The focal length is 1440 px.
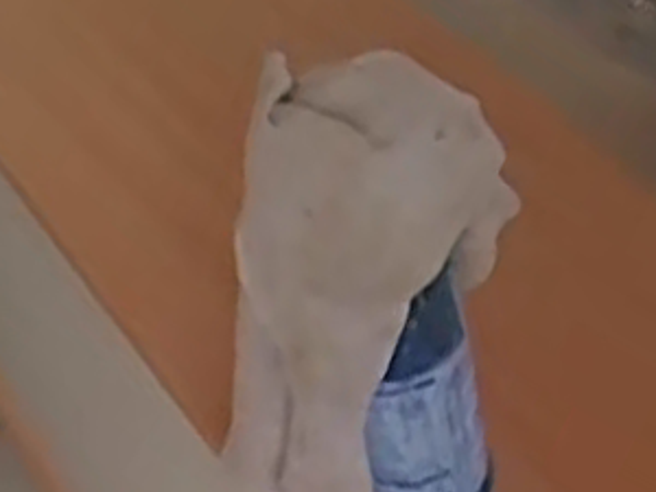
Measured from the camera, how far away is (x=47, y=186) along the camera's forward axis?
806mm

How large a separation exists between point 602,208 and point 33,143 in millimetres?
318

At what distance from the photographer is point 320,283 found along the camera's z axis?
0.463 metres

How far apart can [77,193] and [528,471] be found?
320mm

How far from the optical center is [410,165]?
0.444 meters

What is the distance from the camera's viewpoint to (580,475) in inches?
23.81

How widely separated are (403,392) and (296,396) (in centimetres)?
4.0

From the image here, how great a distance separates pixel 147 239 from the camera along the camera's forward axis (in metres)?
0.755

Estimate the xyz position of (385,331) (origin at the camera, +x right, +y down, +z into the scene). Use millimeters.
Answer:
(19, 27, 463)

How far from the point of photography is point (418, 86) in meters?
0.451

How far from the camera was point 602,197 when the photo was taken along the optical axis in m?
0.730

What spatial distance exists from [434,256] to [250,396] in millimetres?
118

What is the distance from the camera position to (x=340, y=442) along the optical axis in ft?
1.640

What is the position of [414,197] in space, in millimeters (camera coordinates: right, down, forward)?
(27, -15, 444)

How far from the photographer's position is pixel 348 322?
46.6 centimetres

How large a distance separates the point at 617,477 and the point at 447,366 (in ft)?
0.445

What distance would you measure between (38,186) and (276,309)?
1.173ft

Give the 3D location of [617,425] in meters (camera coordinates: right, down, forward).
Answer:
(0.128, 0.079, 0.625)
